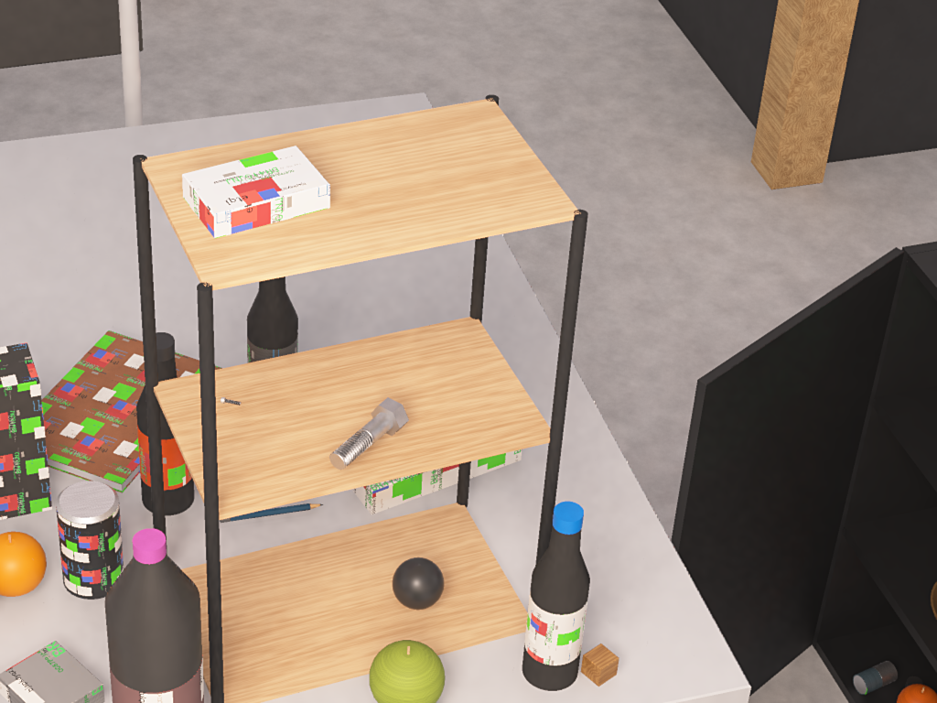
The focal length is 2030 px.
Prompt: Which of these two is further from the camera: the bottle at [154, 628], the block at [599, 665]?
Options: the block | the bottle
Response: the block

Prompt: Tell me the distance from the camera to the pencil at [273, 512].
Options: 2.32 metres | 15.48 metres | 8.22 metres | 4.37 metres
Response: 2.32 metres

Prompt: Looking at this photo, what's the depth of the can at [90, 538]?
Options: 1.14 metres | 2.14 metres | 0.61 metres
Response: 2.14 metres

Prompt: hey which is further back, the spot at pixel [247, 583] or the spot at pixel [375, 67]
Options: the spot at pixel [247, 583] | the spot at pixel [375, 67]
Response: the spot at pixel [375, 67]

Prompt: Distance, the spot at pixel [140, 421] to the pencil at [273, 512]?
Options: 0.19 metres | 0.34 metres
Response: 0.19 metres

